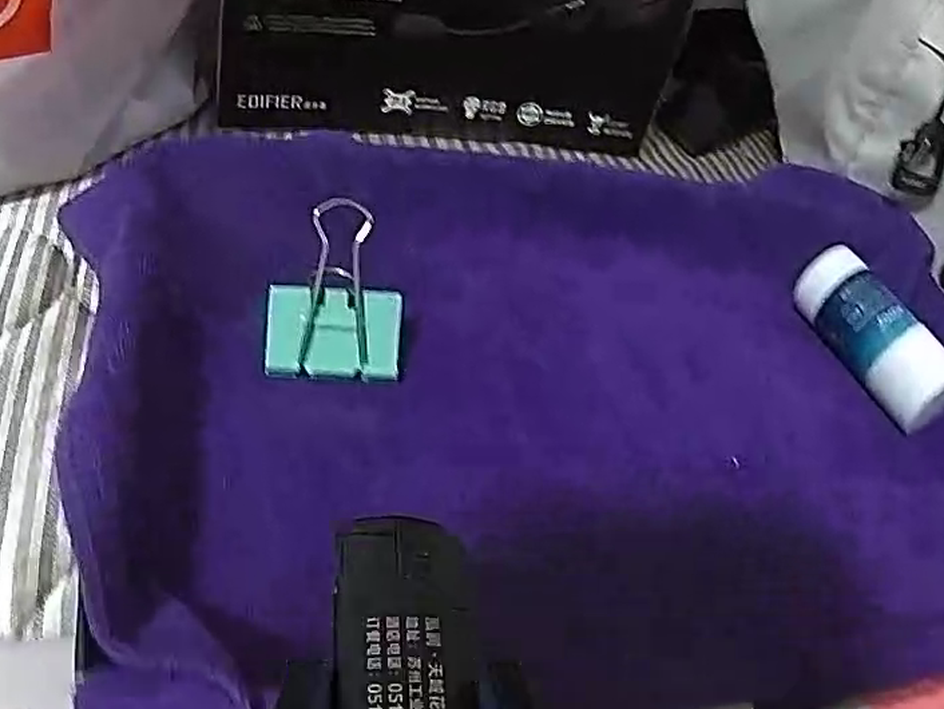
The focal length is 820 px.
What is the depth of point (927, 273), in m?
0.305
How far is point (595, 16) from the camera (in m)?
0.316
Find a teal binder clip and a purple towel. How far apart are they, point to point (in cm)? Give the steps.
Teal binder clip: at (329, 335), depth ≈ 25.0 cm
Purple towel: at (685, 509), depth ≈ 24.5 cm
Gap across the image ≈ 12.3 cm
Depth gap = 25.0 − 24.5 = 0.5 cm
Straight-line distance = √(gap across the image² + depth gap²) = √(12.3² + 0.5²) = 12.3 cm
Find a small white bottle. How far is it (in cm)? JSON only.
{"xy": [841, 297], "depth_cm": 28.8}
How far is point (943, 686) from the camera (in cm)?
20.4
